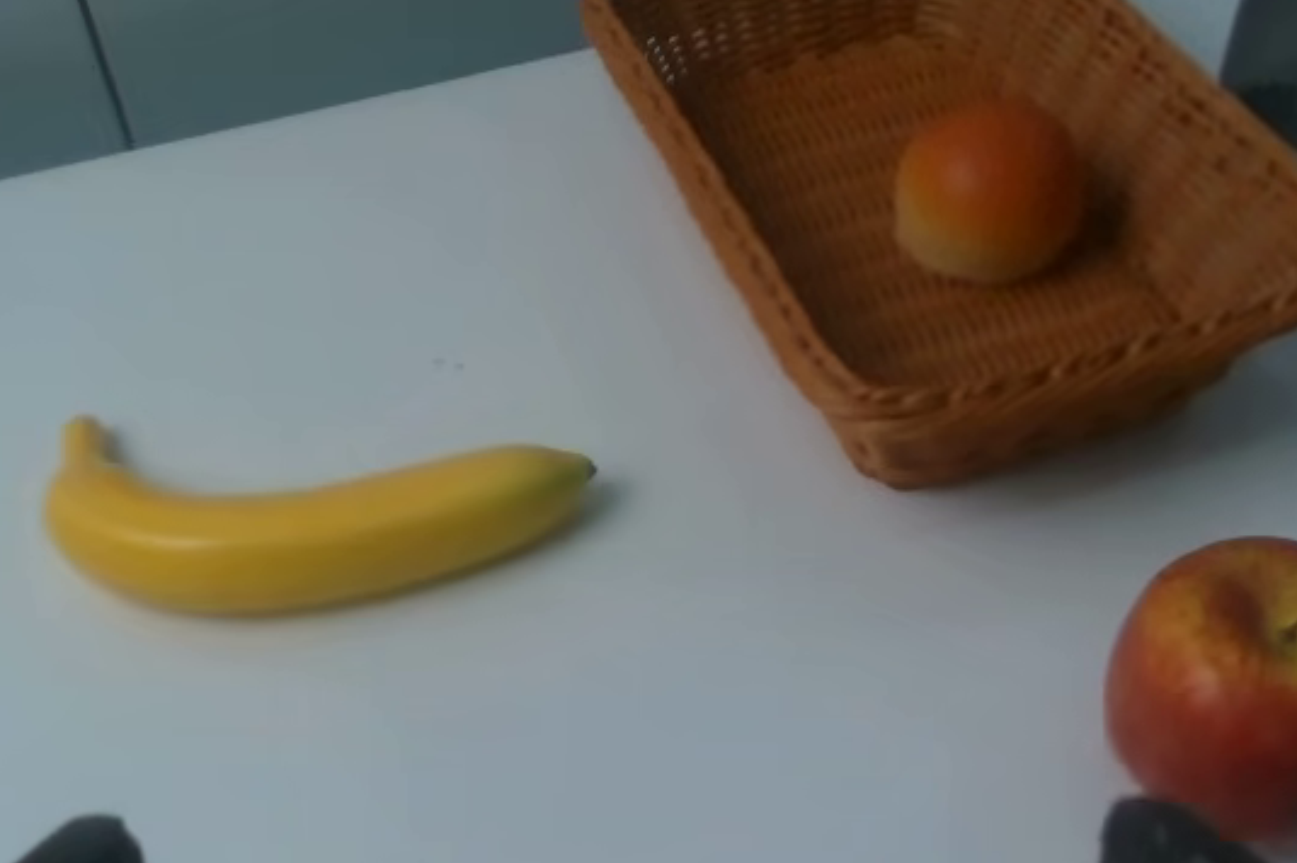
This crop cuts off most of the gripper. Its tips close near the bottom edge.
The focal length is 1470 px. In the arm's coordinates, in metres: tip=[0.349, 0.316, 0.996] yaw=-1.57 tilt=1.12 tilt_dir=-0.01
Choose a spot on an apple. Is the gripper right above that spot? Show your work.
Apple: pixel (1230, 679)
Where the gripper would land: below the image
Gap right in the image: about 0.172 m
Gap up in the image: about 0.155 m
Image right, in the arm's axes = (cos(yaw), sin(yaw)) = (cos(-1.57), sin(-1.57)) = (0.001, -1.000)
Image up, in the arm's axes = (-sin(yaw), cos(yaw)) = (1.000, 0.001)
Move = gap right * image right + gap up * image up = 0.172 * (0.001, -1.000) + 0.155 * (1.000, 0.001) = (0.155, -0.172) m
Target = tip + move = (0.349, 0.316) + (0.155, -0.172) = (0.504, 0.144) m
Distance to move = sqrt(0.155^2 + (-0.172)^2) = 0.232 m
Lined up (within 0.02 m)? 0.232 >= 0.02, so no
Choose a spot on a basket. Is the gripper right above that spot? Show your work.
Basket: pixel (995, 432)
Where the gripper would land: below the image
Gap right in the image: about 0.137 m
Gap up in the image: about 0.261 m
Image right, in the arm's axes = (cos(yaw), sin(yaw)) = (cos(-1.57), sin(-1.57)) = (0.001, -1.000)
Image up, in the arm's axes = (-sin(yaw), cos(yaw)) = (1.000, 0.001)
Move = gap right * image right + gap up * image up = 0.137 * (0.001, -1.000) + 0.261 * (1.000, 0.001) = (0.261, -0.137) m
Target = tip + move = (0.349, 0.316) + (0.261, -0.137) = (0.610, 0.179) m
Distance to move = sqrt(0.261^2 + (-0.137)^2) = 0.295 m
Lined up (within 0.02 m)? 0.295 >= 0.02, so no
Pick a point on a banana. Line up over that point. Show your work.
Banana: pixel (306, 532)
Where the gripper would land: below the image
Gap right in the image: about -0.079 m
Gap up in the image: about 0.240 m
Image right, in the arm's axes = (cos(yaw), sin(yaw)) = (cos(-1.57), sin(-1.57)) = (0.001, -1.000)
Image up, in the arm's axes = (-sin(yaw), cos(yaw)) = (1.000, 0.001)
Move = gap right * image right + gap up * image up = -0.079 * (0.001, -1.000) + 0.240 * (1.000, 0.001) = (0.240, 0.079) m
Target = tip + move = (0.349, 0.316) + (0.240, 0.079) = (0.589, 0.395) m
Distance to move = sqrt(0.240^2 + 0.079^2) = 0.253 m
Lined up before the move (within 0.02 m)? 0.253 >= 0.02, so no
